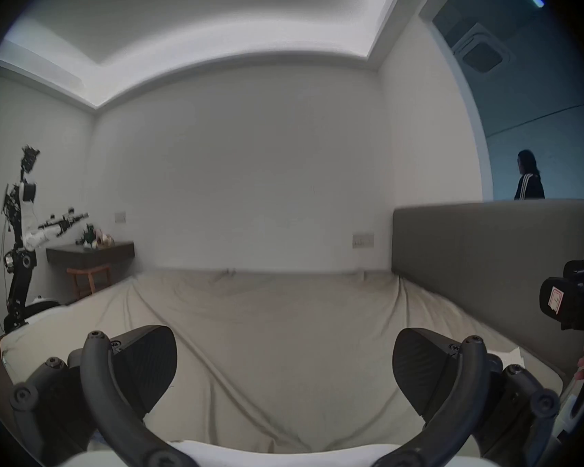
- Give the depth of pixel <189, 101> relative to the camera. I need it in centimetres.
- 136 centimetres
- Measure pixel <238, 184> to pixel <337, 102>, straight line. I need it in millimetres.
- 1083 millimetres
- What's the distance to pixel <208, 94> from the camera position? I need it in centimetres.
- 136 centimetres
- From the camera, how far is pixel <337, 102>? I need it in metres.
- 1.38 metres
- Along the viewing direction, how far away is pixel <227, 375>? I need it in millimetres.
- 417 millimetres
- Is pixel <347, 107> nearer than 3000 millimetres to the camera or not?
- yes
